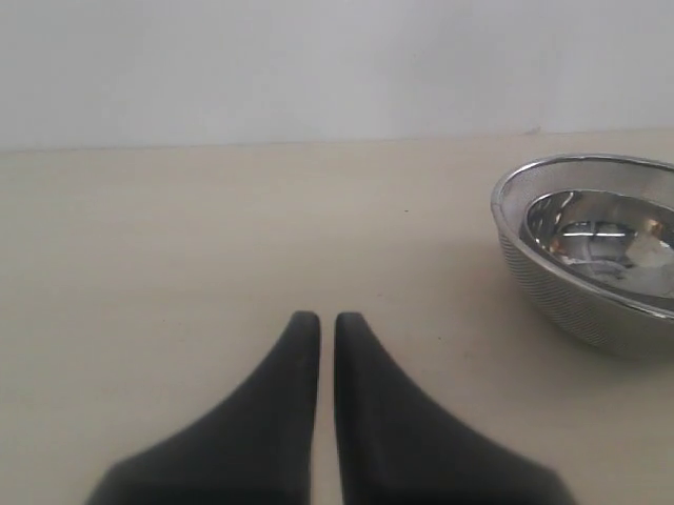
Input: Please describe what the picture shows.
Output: The picture shows a shiny metal bowl resting inside a mesh strainer on the right side of a pale tabletop, with a plain wall behind and dark gripper fingers in the foreground.
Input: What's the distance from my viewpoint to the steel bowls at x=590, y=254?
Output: The steel bowls at x=590, y=254 lies at roughly 42.5 cm from the camera.
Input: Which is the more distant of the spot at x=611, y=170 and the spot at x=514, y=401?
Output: Checking the spot at x=611, y=170 against the spot at x=514, y=401, the farther from the camera turns out to be the spot at x=611, y=170.
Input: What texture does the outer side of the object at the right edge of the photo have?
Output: A fine mesh texture.
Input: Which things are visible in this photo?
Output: A mesh strainer, a shiny metal bowl, a pale tabletop, a plain wall and two dark gripper fingers are visible.
